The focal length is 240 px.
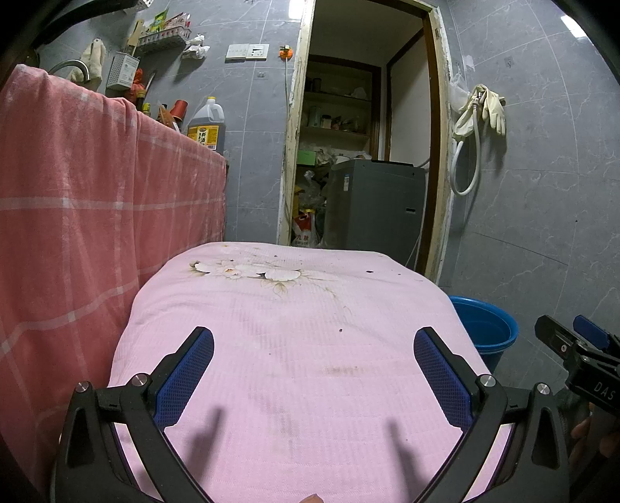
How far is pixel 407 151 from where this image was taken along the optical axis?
5.094ft

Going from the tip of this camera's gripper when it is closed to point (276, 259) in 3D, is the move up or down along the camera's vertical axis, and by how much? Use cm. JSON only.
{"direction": "up", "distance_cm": 3.7}

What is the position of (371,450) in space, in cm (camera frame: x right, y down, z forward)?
(3.5, 11.1, 10.2)

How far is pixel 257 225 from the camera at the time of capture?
2.899 feet

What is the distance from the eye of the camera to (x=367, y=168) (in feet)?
4.01

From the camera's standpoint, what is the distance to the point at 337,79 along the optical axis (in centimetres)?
183.2

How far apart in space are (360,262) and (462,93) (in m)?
0.99

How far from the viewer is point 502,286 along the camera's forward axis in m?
0.72

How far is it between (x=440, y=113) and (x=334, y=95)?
1343 mm

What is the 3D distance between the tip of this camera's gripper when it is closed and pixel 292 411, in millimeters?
64

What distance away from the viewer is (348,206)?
1291 millimetres

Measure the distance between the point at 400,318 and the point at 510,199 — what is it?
2.797 ft

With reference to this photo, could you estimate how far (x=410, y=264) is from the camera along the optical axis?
54.64 inches

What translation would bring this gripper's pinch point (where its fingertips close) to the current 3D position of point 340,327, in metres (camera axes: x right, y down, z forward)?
(0.028, 0.029, 0.092)

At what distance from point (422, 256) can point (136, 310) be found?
117.6 centimetres

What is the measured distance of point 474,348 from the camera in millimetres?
219

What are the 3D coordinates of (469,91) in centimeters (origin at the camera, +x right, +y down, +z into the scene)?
(73.1, -78.2, 70.1)

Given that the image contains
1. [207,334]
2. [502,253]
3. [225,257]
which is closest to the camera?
[207,334]

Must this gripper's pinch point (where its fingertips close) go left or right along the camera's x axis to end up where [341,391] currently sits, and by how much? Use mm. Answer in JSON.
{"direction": "right", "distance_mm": 21}

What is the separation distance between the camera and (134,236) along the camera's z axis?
0.29 m

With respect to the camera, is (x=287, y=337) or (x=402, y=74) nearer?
(x=287, y=337)

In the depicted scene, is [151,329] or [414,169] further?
[414,169]

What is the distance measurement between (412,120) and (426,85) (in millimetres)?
314

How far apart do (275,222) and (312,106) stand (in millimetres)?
1657

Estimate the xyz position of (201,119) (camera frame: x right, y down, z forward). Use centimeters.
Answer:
(-39.0, -50.0, 66.9)

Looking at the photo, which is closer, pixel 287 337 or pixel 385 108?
pixel 287 337

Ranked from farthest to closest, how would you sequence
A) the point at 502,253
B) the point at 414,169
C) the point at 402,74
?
1. the point at 402,74
2. the point at 414,169
3. the point at 502,253
